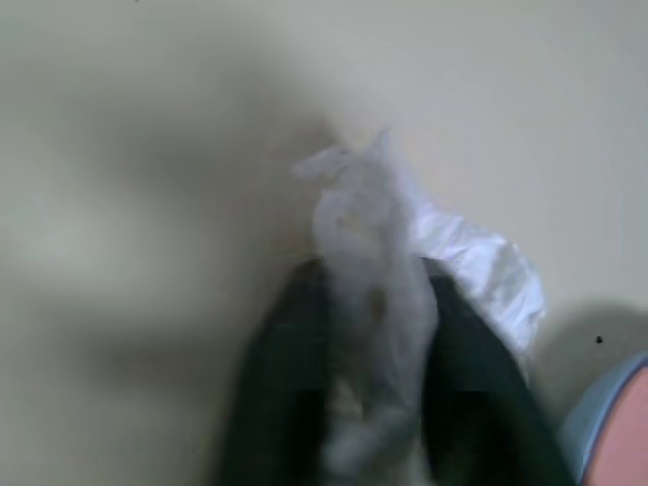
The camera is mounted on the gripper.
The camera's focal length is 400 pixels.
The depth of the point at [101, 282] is 3.5 inches.
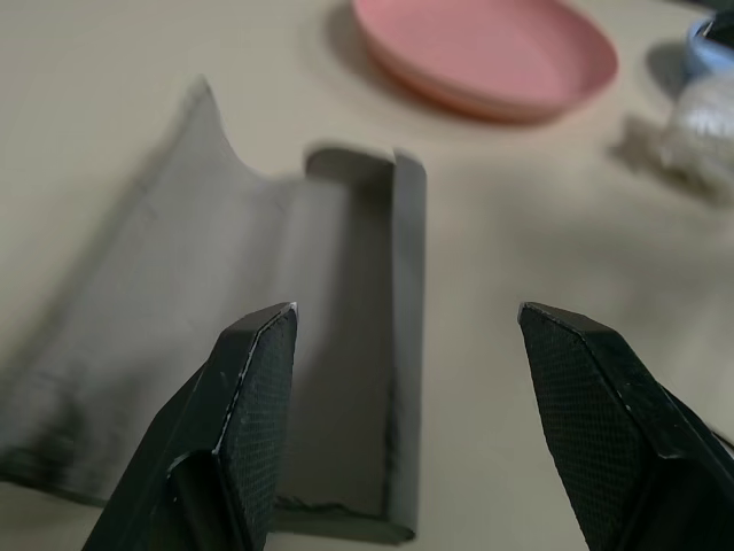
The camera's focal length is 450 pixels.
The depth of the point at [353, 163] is 9.2 inches.
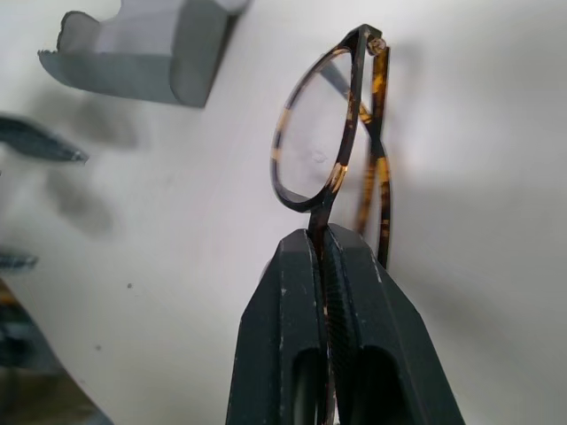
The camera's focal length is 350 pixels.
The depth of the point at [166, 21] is 6.9 inches.
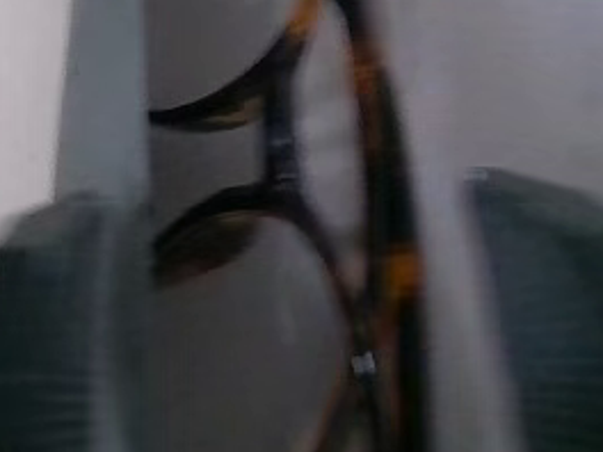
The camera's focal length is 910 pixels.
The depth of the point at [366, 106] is 5.7 inches.
